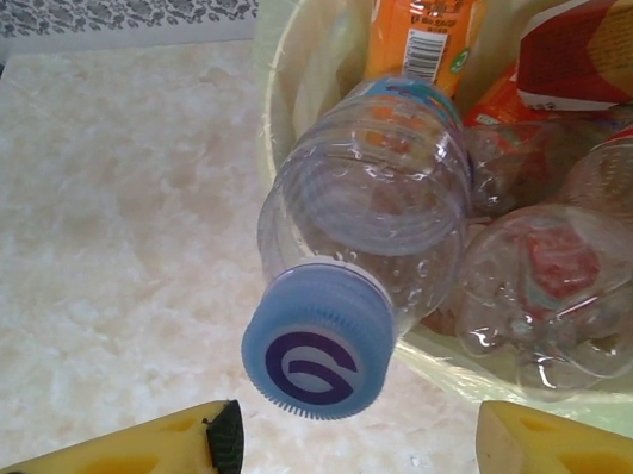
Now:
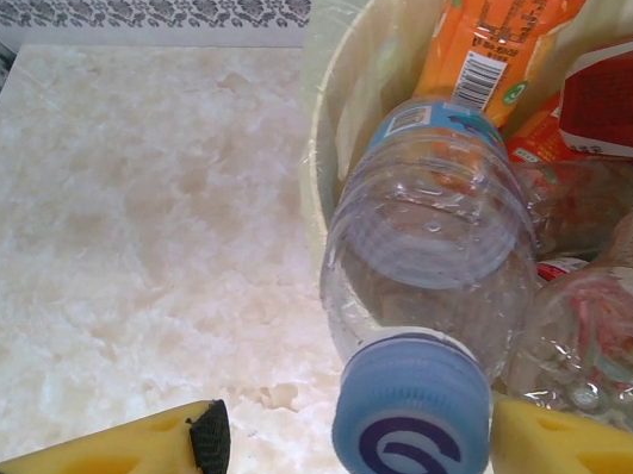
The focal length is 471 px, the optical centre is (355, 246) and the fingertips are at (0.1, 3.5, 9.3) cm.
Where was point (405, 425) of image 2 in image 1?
[303, 340]
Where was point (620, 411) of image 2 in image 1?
[551, 337]
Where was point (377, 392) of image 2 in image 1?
[278, 310]
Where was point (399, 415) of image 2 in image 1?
[296, 329]
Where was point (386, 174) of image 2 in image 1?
[320, 136]
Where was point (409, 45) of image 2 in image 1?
[362, 22]
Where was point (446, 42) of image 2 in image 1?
[386, 24]
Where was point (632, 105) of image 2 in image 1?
[579, 58]
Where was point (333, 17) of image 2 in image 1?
out of view
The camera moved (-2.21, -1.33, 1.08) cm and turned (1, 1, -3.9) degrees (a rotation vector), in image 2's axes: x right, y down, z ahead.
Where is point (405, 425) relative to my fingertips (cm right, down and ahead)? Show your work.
Same point in image 1: (303, 340)
Lens distortion: small
Without the rotation = (303, 340) rotated by (-1, -1, 3.9) degrees = (288, 345)
Parallax in x = 288 - 405 = -117 px
Pixels from centre = 288 - 355 = -67 px
Depth = (focal length * move right - pixels from centre * move ahead) / parallax = (471 * (-2.21) - (-67) * 1.08) / (-117) = (-1040.91 - (-72.36)) / (-117) = -968.55 / (-117) = 8.3 cm
Right of the camera = (x - centre x) * depth / focal length = (405 - 355) * 8.3 / 471 = 0.9 cm
Down from the camera = (y - centre y) * depth / focal length = (425 - 246) * 8.3 / 471 = 3.2 cm
Offset = (right, down, depth) - fingertips = (0.9, 3.2, 8.3) - (0.1, 3.5, 9.3) = (0.8, -0.3, -1.0) cm
Between the fingers? yes
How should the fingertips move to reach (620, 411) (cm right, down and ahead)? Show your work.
Same point in image 1: (551, 337)
Lens distortion: small
Without the rotation = (551, 337) rotated by (-1, -1, 3.9) degrees = (535, 358)
Parallax in x = 535 - 620 = -85 px
Pixels from centre = 535 - 355 = 180 px
Depth = (focal length * move right - pixels from centre * move ahead) / parallax = (471 * (-2.21) - 180 * 1.08) / (-85) = (-1040.91 - 194.4) / (-85) = -1235.31 / (-85) = 14.5 cm
Right of the camera = (x - centre x) * depth / focal length = (620 - 355) * 14.5 / 471 = 8.2 cm
Down from the camera = (y - centre y) * depth / focal length = (411 - 246) * 14.5 / 471 = 5.1 cm
Offset = (right, down, depth) - fingertips = (8.2, 5.1, 14.5) - (0.1, 3.5, 9.3) = (8.1, 1.6, 5.2) cm
Between the fingers? no
